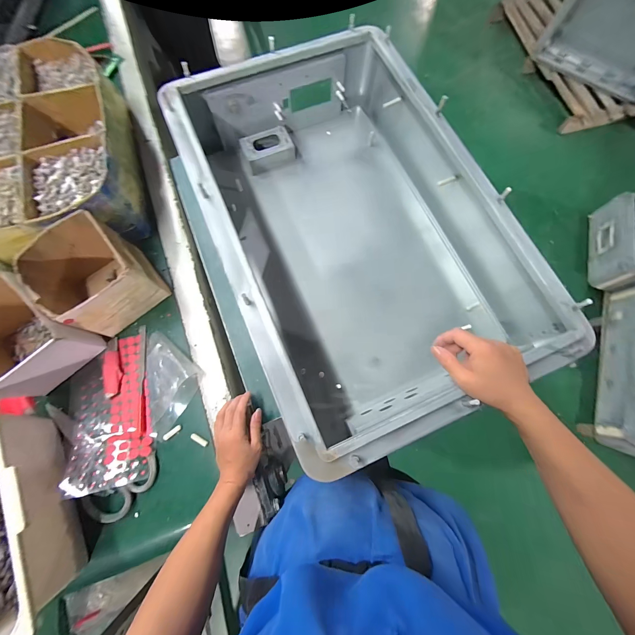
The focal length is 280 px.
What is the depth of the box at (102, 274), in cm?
47.2
